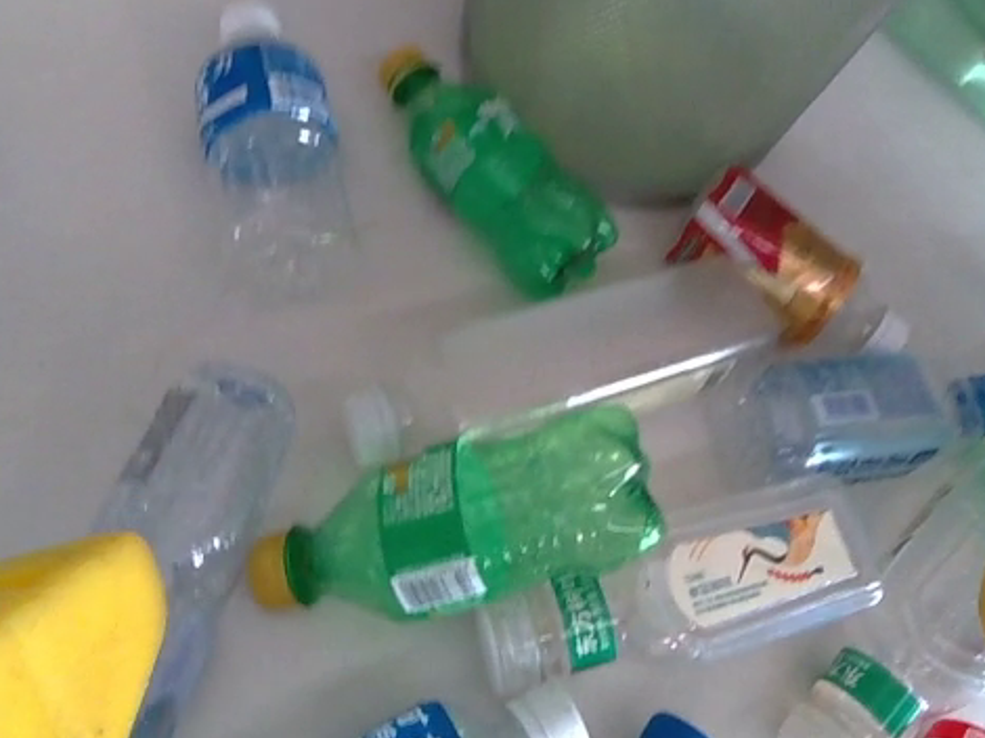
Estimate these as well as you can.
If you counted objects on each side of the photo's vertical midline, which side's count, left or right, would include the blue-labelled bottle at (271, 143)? Left.
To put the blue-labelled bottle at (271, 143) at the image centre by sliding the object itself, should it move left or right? Right.
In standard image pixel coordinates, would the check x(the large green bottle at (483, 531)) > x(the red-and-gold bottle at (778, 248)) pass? No.
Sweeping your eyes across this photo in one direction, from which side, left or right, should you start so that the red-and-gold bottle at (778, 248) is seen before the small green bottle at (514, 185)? Right.
